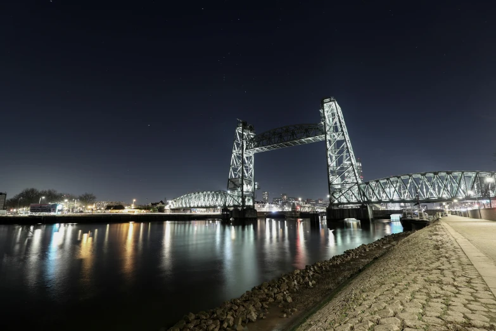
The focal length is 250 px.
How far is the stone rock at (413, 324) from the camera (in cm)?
312.0
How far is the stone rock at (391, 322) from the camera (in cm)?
329.1
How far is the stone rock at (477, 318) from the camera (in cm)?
304.8
